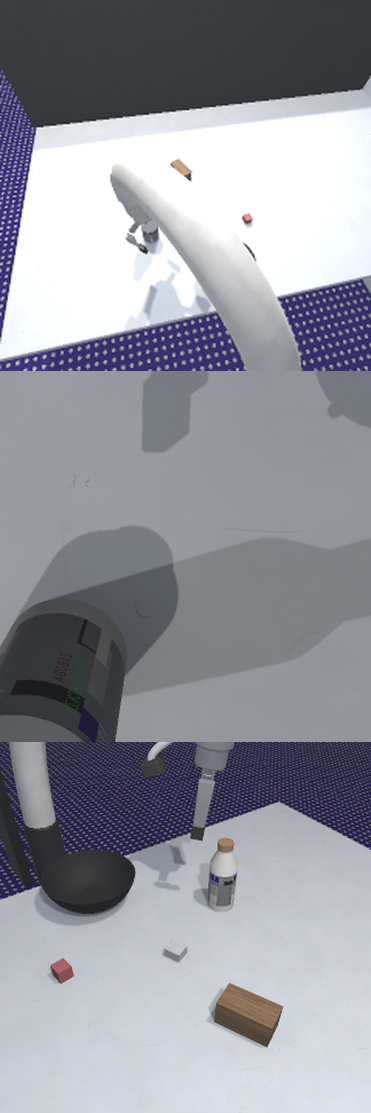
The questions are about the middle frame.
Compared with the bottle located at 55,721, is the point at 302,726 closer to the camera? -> No
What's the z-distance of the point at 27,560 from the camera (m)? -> 0.26 metres
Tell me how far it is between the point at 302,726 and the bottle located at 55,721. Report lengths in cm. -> 14 centimetres
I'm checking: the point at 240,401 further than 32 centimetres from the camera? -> No
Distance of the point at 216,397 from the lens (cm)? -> 24 centimetres
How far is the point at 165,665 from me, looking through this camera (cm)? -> 28 centimetres
